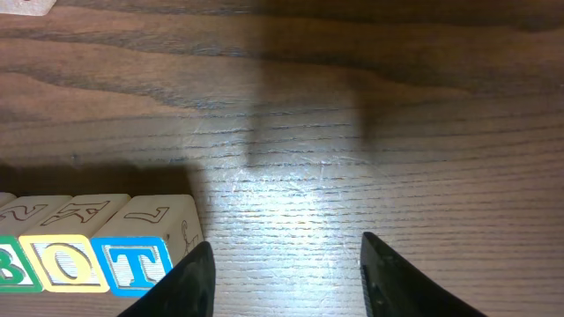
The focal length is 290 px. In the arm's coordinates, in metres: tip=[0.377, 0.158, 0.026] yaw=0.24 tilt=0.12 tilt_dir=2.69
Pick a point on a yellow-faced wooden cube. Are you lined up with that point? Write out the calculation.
Yellow-faced wooden cube: at (55, 243)
Spot straight below the gripper: (287, 208)
Gap right in the picture ≈ -0.086 m
Gap up in the picture ≈ -0.004 m
Picture right, in the arm's axes = (cos(yaw), sin(yaw)) = (cos(0.24), sin(0.24)) = (0.971, 0.238)
Picture up, in the arm's axes = (-sin(yaw), cos(yaw)) = (-0.238, 0.971)
Move = gap right × picture right + gap up × picture up = -0.086 × (0.971, 0.238) + (-0.004) × (-0.238, 0.971) = (-0.083, -0.024) m
Goal = tip + move = (0.377, 0.158) + (-0.083, -0.024) = (0.294, 0.134) m
Distance to move = √((-0.083)² + (-0.024)²) = 0.086 m
Lined up (within 0.02 m)? 0.086 ≥ 0.02, so no
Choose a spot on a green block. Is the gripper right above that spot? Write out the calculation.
Green block: at (18, 277)
Spot straight below the gripper: (287, 208)
Gap right in the picture ≈ -0.108 m
Gap up in the picture ≈ -0.022 m
Picture right, in the arm's axes = (cos(yaw), sin(yaw)) = (cos(0.24), sin(0.24)) = (0.971, 0.238)
Picture up, in the arm's axes = (-sin(yaw), cos(yaw)) = (-0.238, 0.971)
Move = gap right × picture right + gap up × picture up = -0.108 × (0.971, 0.238) + (-0.022) × (-0.238, 0.971) = (-0.100, -0.047) m
Goal = tip + move = (0.377, 0.158) + (-0.100, -0.047) = (0.277, 0.111) m
Distance to move = √((-0.100)² + (-0.047)²) = 0.110 m
Lined up (within 0.02 m)? 0.110 ≥ 0.02, so no
